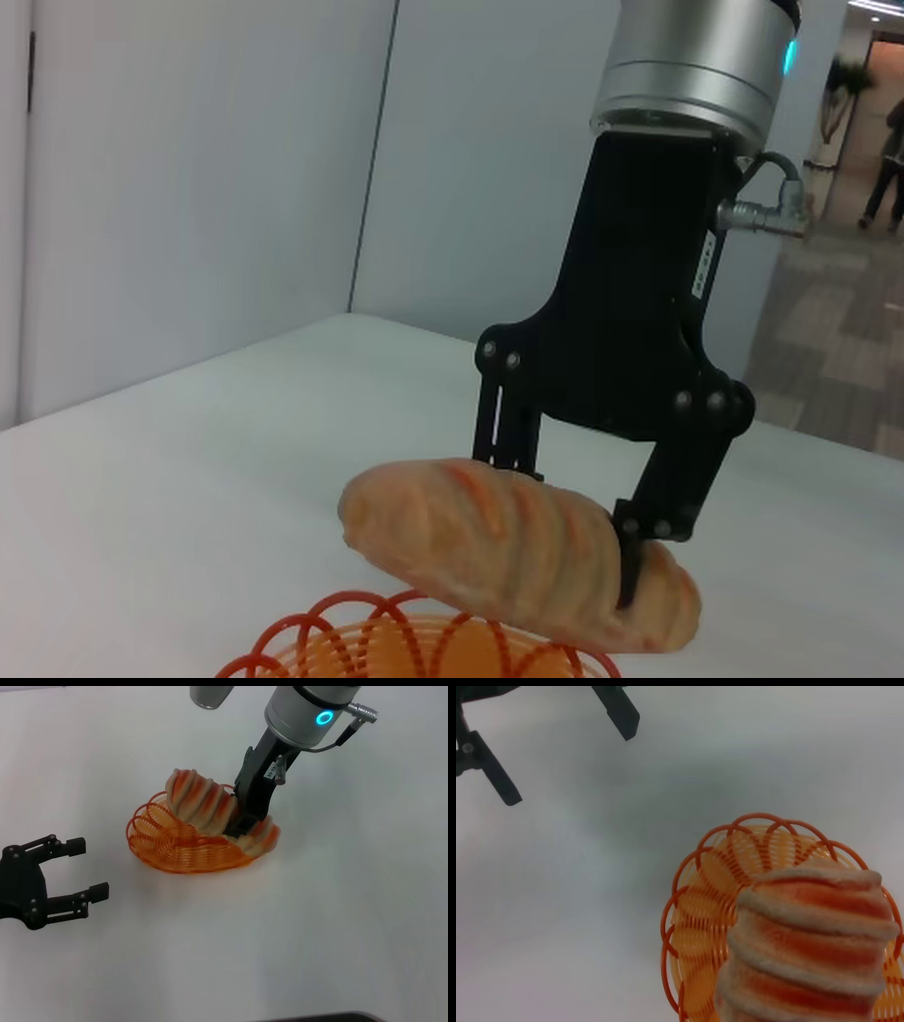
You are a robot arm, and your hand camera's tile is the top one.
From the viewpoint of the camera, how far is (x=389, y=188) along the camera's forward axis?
87.0 cm

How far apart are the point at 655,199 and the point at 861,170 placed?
12.860ft

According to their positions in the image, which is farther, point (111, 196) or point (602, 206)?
point (111, 196)

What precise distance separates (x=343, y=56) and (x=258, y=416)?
0.941ft

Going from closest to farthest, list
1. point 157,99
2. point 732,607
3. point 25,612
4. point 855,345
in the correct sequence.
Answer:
point 25,612 → point 732,607 → point 157,99 → point 855,345

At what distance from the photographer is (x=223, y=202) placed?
0.690 metres

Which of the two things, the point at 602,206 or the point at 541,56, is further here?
the point at 541,56

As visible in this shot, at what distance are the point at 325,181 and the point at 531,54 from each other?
0.185 meters

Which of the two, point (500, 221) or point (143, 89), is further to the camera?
point (500, 221)

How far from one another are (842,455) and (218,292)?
44.4 centimetres

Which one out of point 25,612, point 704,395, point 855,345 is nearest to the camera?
point 704,395

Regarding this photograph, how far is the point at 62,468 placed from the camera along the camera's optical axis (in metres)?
0.537

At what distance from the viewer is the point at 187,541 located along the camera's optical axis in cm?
48.5

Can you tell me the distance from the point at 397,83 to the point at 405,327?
0.648 feet

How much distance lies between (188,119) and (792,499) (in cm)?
43.0

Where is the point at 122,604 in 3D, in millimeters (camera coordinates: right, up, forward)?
(-134, -108, 429)

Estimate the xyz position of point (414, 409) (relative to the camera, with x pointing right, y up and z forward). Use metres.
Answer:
(-0.025, -0.047, 0.700)

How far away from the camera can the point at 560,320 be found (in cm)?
29.2

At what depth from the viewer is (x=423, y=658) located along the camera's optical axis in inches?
14.74

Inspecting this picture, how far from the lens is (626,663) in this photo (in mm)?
446

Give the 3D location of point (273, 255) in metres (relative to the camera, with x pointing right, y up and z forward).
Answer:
(-0.129, 0.061, 0.762)

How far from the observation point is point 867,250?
4.192 meters

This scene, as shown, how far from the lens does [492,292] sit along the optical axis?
872 millimetres
